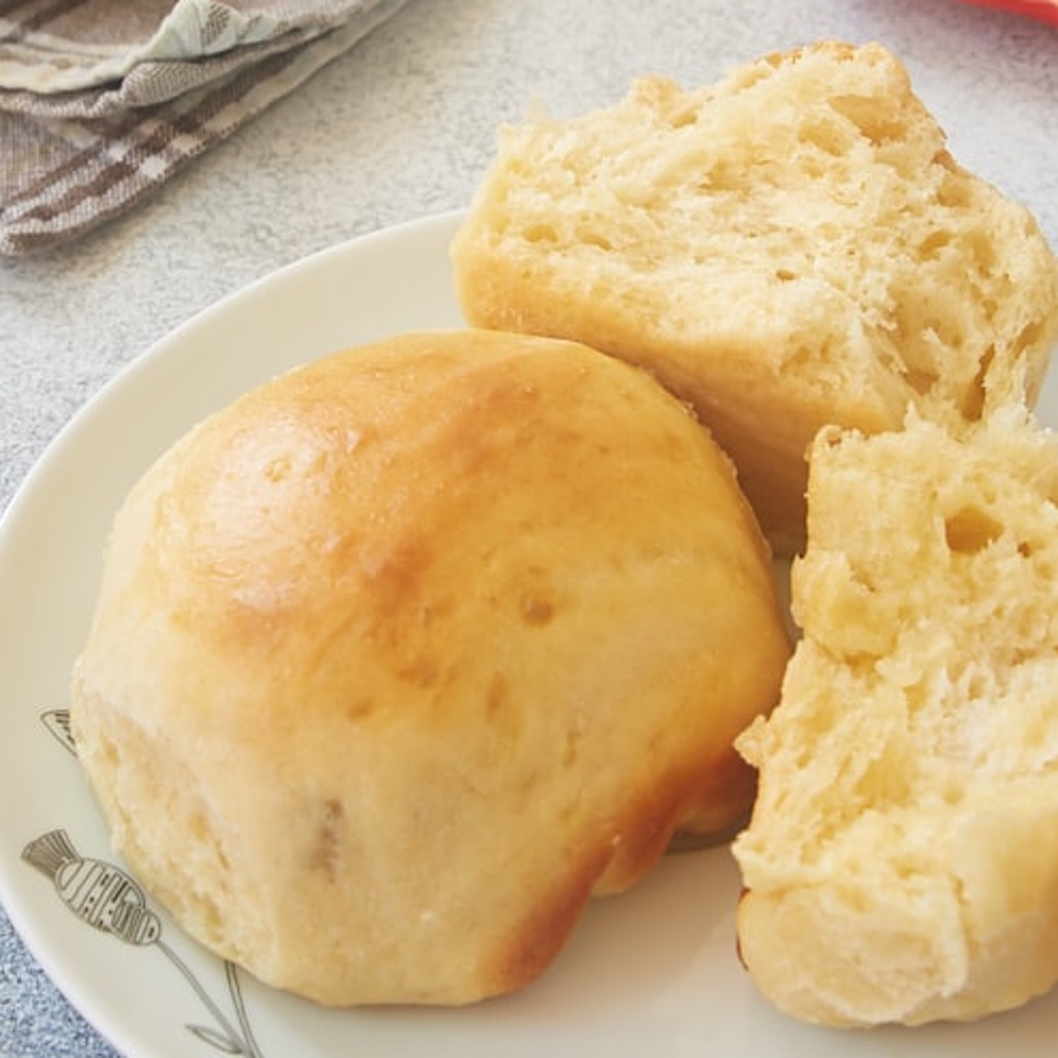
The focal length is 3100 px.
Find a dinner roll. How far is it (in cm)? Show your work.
Pixel: (424, 663)
Opposite edges: (129, 862), (719, 458)
Size in pixels = √((719 - 129)² + (862 - 458)²) = 715 px
Real size ≈ 8.2 cm
Distance = focal length × real size / size in pixels = 3100 × 8.2 / 715 = 35.6 cm
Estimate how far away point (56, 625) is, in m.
0.399
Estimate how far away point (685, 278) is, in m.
0.404
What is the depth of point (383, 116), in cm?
54.1
